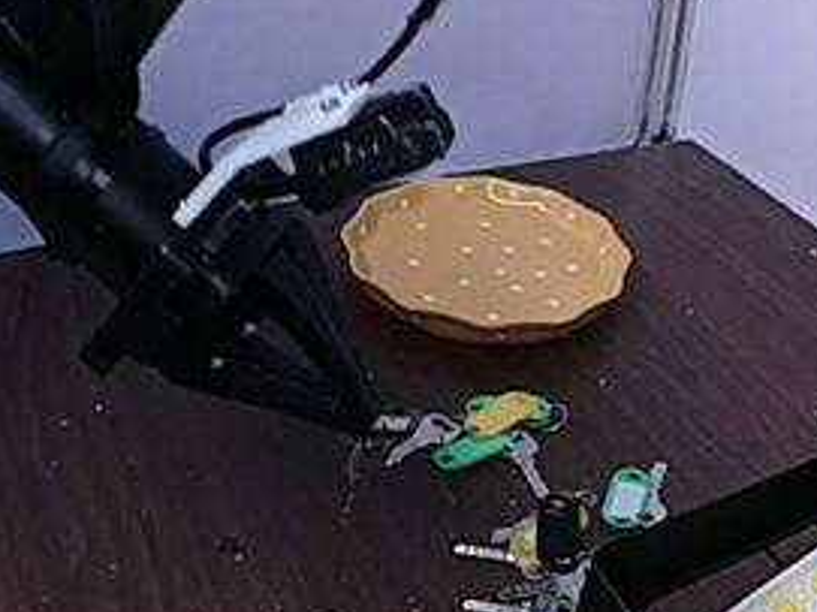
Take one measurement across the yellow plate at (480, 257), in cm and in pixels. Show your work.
Actual size ≈ 19.2 cm
Opposite edges: (348, 259), (631, 259)
Size in pixels = 631 - 348 = 283 px
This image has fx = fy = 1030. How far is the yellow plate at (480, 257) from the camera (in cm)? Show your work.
Depth = focal length * actual size / size in pixels = 1030 * 19.2 / 283 = 69.9 cm
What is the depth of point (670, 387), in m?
0.59
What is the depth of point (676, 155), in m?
0.86
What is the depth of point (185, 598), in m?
0.46
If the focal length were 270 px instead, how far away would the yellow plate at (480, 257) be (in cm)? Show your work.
Depth = focal length * actual size / size in pixels = 270 * 19.2 / 283 = 18.3 cm
